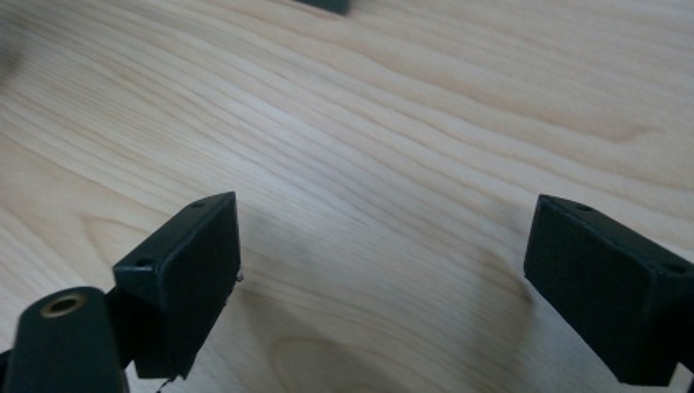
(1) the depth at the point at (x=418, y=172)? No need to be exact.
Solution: 12 cm.
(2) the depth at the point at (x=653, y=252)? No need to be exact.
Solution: 6 cm.
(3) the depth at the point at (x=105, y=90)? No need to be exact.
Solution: 14 cm.
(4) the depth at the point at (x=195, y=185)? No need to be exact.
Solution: 12 cm.
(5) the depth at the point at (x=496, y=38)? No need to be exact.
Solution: 15 cm.
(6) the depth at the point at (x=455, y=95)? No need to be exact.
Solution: 14 cm.
